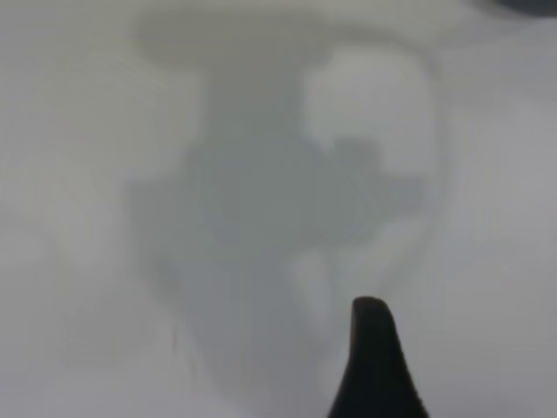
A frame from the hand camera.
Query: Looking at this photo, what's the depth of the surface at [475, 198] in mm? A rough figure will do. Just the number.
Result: 303
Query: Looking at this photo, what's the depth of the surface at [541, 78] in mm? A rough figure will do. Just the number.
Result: 287
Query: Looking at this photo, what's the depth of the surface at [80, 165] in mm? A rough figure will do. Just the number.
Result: 296
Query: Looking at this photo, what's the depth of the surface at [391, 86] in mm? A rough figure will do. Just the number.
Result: 287
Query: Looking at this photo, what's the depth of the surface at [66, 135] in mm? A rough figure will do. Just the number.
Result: 292
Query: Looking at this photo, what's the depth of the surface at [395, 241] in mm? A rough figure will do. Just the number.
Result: 309
